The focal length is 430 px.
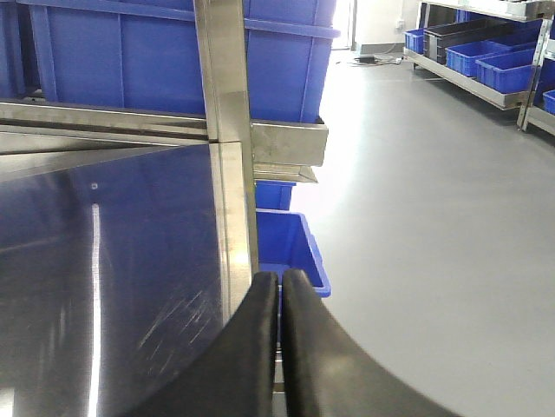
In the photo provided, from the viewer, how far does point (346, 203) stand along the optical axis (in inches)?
81.50

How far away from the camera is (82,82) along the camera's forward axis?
2.253 ft

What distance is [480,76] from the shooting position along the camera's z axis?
310.1cm

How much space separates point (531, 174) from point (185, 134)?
2206mm

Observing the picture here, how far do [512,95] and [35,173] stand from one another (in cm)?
302.6

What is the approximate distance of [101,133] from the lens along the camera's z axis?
25.56 inches

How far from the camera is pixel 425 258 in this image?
66.05 inches

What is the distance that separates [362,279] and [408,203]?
0.64 meters

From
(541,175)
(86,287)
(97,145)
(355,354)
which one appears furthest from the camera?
(541,175)

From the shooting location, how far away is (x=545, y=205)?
200.9 centimetres

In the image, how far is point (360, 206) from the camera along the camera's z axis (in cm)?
204.2

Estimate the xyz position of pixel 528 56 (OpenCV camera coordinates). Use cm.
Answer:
(180.9, -100.4, 310.3)

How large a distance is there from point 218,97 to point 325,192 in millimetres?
1605

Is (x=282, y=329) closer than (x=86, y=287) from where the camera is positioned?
Yes

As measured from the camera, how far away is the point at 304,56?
69.8cm

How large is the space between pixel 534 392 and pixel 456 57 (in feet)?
9.46

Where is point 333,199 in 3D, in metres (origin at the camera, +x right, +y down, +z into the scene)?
(0.278, 0.019, 2.107)

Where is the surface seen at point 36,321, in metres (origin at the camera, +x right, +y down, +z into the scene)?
(-0.176, 0.092, 0.318)

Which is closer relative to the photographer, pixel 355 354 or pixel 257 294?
pixel 355 354

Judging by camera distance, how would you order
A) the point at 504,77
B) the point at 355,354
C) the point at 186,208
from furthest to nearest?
the point at 504,77 > the point at 186,208 > the point at 355,354

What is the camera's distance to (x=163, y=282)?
0.36m

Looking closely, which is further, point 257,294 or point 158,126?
point 158,126

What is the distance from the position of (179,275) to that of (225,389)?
0.31m
